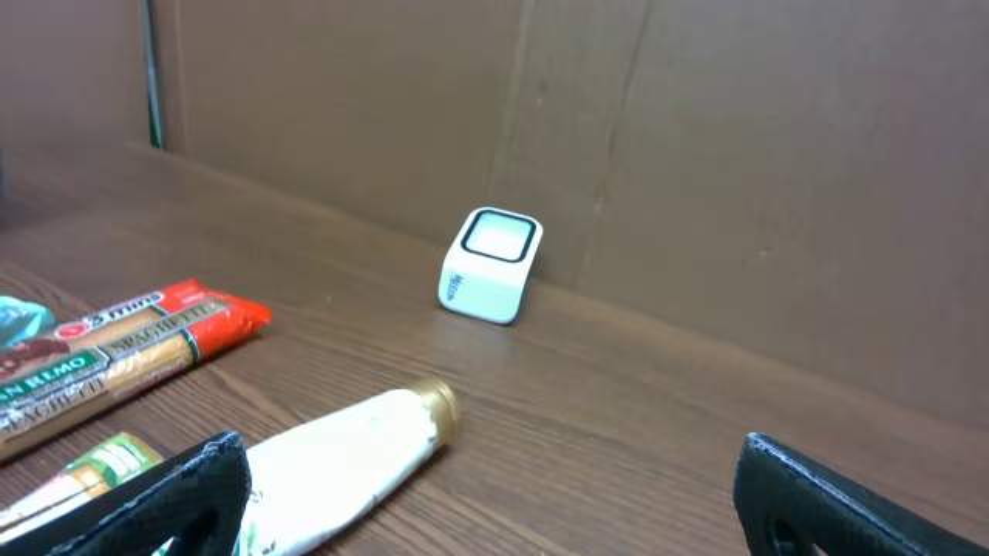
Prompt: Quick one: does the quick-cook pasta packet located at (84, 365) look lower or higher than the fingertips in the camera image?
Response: Higher.

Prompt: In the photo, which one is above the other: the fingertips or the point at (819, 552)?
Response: The fingertips.

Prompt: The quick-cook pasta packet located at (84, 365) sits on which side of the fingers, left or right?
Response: Left.

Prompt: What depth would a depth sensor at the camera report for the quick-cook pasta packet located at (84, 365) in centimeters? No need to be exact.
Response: ~32 centimetres.

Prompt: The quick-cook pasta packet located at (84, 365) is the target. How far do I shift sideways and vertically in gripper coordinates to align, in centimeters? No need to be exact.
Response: Left 27 centimetres, down 12 centimetres.

